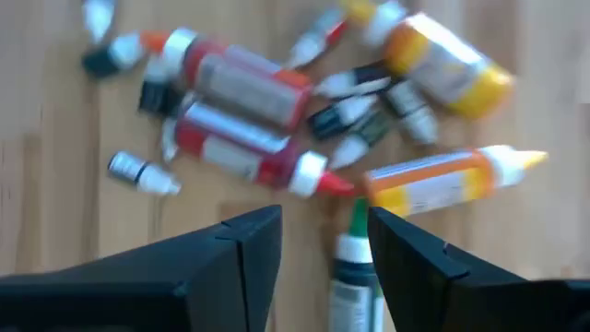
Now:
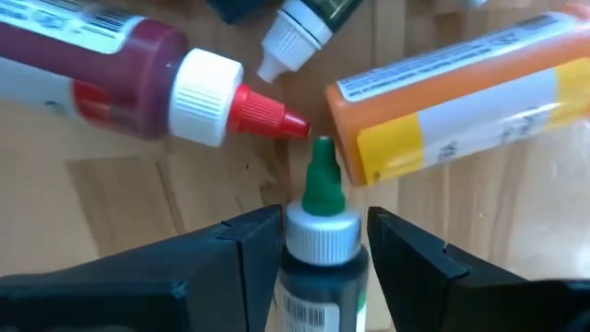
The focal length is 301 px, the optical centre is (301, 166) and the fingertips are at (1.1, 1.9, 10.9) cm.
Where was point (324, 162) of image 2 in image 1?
[359, 209]
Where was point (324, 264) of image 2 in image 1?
[358, 262]
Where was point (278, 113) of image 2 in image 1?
[339, 183]
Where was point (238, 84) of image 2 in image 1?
[325, 168]
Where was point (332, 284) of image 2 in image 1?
[363, 275]
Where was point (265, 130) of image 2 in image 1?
[333, 191]
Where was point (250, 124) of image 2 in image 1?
[327, 188]
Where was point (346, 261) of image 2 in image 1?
[369, 261]
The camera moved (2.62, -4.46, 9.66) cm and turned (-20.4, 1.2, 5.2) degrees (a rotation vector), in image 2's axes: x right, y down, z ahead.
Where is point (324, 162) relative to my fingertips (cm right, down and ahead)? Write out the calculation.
In image 1: (359, 209)
Lens distortion: small
With the camera's turn undone = (359, 209) rotated by (20.4, -1.2, -5.2) degrees = (352, 95)
Disparity in y = 95 − 162 = -67 px
Pixels from centre = 95 − 166 = -71 px
Depth = (focal length × move down − pixels from centre × move ahead) ÷ disparity = (301 × (-4.46) − (-71) × 9.66) ÷ (-67) = (-1342.46 − (-685.86)) ÷ (-67) = -656.6 ÷ (-67) = 9.8 cm
Right of the camera = (x − centre x) × depth ÷ focal length = (324 − 301) × 9.8 ÷ 301 = 0.7 cm
Down from the camera = (y − centre y) × depth ÷ focal length = (162 − 166) × 9.8 ÷ 301 = -0.1 cm
Offset = (right, down, depth) − fingertips = (0.7, -0.1, 9.8) − (1.1, 1.9, 10.9) = (-0.4, -2.0, -1.1) cm
Between the fingers? no
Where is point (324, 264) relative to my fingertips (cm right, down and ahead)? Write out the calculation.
In image 1: (358, 262)
Lens distortion: small
With the camera's turn undone = (358, 262) rotated by (20.4, -1.2, -5.2) degrees = (352, 147)
Disparity in y = 147 − 264 = -117 px
Pixels from centre = 147 − 166 = -19 px
Depth = (focal length × move down − pixels from centre × move ahead) ÷ disparity = (301 × (-4.46) − (-19) × 9.66) ÷ (-117) = (-1342.46 − (-183.54)) ÷ (-117) = -1158.92 ÷ (-117) = 9.9 cm
Right of the camera = (x − centre x) × depth ÷ focal length = (324 − 301) × 9.9 ÷ 301 = 0.8 cm
Down from the camera = (y − centre y) × depth ÷ focal length = (264 − 166) × 9.9 ÷ 301 = 3.2 cm
Offset = (right, down, depth) − fingertips = (0.8, 3.2, 9.9) − (1.1, 1.9, 10.9) = (-0.3, 1.3, -1.0) cm
Between the fingers? yes
